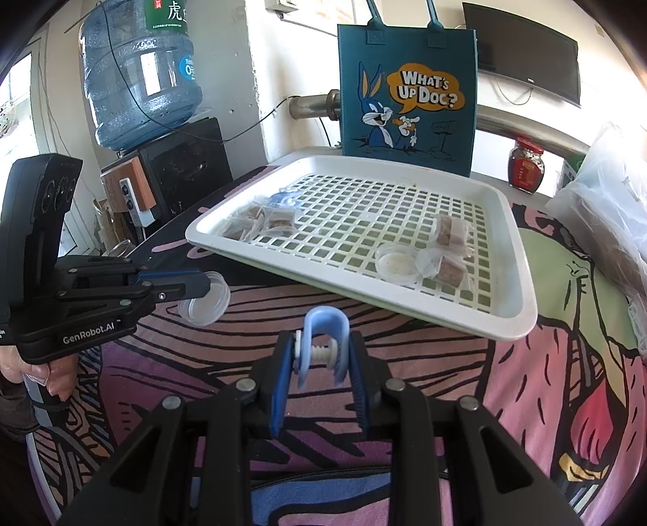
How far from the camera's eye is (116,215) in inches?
28.09

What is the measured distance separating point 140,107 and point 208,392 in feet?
1.511

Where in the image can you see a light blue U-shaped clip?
[324,344]

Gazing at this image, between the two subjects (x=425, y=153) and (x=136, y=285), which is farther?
(x=425, y=153)

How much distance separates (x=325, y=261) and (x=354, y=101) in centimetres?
36.6

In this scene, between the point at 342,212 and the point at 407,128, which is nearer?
the point at 342,212

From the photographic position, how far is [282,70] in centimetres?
44.4

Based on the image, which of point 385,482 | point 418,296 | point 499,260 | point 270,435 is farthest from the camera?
point 499,260

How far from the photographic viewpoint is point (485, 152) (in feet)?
3.521

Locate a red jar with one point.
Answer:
(526,170)

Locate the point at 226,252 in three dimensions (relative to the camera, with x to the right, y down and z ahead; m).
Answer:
(-0.077, -0.017, 0.192)

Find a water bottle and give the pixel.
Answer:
(138, 73)

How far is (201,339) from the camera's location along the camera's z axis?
171mm

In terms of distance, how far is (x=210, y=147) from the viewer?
0.459 m

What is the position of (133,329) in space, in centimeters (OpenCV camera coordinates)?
(-10.7, 3.2, 10.9)

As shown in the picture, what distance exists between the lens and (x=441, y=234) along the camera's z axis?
0.177 m

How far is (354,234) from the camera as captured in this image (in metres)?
0.237

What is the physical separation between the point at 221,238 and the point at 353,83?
390 millimetres

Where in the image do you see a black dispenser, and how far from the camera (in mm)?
[182, 166], 405 mm

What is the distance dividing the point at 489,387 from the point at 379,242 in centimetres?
15.5

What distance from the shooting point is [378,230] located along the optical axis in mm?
239
